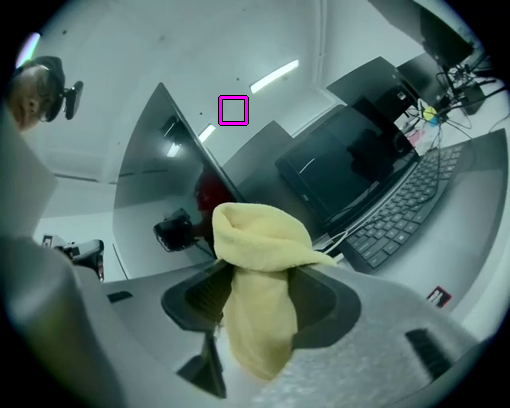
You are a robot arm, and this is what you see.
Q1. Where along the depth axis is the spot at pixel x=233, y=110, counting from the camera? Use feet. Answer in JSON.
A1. {"answer_ft": 8.5}

